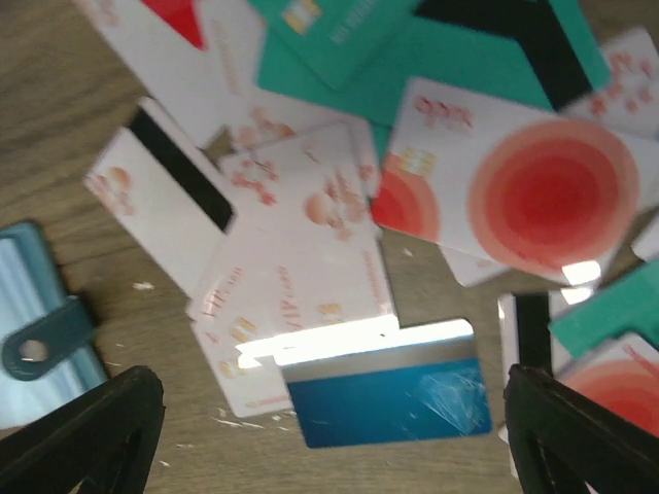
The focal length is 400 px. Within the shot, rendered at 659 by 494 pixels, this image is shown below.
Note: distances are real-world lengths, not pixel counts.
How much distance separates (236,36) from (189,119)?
0.038 meters

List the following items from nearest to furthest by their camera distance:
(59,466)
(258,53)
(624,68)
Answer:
(59,466) → (624,68) → (258,53)

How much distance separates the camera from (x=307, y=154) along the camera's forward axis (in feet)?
0.508

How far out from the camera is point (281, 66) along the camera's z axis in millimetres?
148

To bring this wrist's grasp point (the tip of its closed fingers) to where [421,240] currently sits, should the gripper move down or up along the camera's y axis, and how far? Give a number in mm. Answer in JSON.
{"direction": "up", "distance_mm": 37}

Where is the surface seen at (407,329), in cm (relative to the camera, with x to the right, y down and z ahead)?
(3.3, 3.4, 16.6)

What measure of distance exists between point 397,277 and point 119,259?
131 millimetres

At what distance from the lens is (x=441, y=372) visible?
0.549ft

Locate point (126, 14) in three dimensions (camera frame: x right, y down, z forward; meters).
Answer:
(-0.080, -0.093, 0.159)

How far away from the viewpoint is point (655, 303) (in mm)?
140

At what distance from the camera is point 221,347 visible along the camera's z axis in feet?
0.624

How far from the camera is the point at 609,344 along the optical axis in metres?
0.147

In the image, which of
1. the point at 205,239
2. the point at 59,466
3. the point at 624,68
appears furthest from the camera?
the point at 205,239

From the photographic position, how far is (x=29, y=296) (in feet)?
0.659

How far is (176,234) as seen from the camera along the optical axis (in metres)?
0.180

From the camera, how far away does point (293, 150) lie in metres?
0.156

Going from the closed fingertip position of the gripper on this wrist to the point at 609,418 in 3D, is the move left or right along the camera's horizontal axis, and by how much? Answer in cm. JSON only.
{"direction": "right", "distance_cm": 4.6}

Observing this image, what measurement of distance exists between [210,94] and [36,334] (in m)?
0.128

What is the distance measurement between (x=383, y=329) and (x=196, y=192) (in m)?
0.098

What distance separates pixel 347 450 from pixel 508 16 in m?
0.188

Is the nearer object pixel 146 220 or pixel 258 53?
pixel 258 53

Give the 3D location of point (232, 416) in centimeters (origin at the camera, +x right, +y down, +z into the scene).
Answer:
(-4.8, 8.5, 20.1)

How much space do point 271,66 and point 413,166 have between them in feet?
0.212

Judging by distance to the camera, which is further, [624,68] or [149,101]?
[149,101]

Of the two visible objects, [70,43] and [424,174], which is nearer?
[424,174]

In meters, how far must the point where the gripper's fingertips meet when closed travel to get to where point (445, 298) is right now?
0.079

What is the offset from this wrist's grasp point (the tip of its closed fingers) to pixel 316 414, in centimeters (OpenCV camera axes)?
(-0.7, 4.4, 9.3)
